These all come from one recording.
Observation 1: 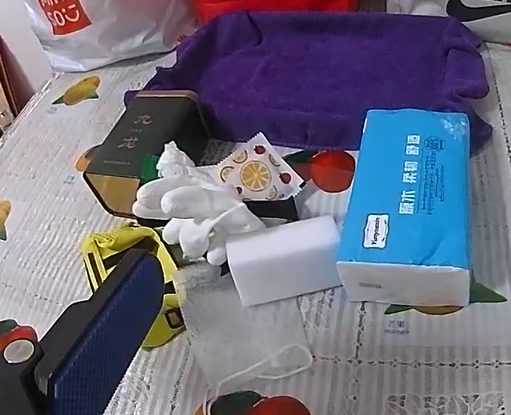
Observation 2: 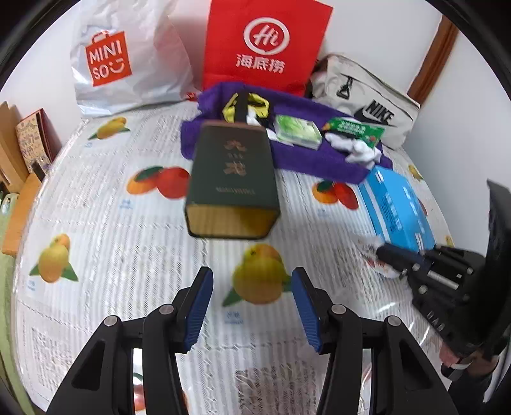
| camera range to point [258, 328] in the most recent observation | 161 mm |
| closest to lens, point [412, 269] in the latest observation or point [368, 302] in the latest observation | Point [412, 269] in the latest observation |
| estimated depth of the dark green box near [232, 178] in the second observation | 161 mm |
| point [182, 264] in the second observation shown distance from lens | 178 mm |
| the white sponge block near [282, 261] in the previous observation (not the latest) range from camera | 316 mm |
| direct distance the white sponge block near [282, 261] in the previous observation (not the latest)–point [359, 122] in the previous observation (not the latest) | 163 mm |
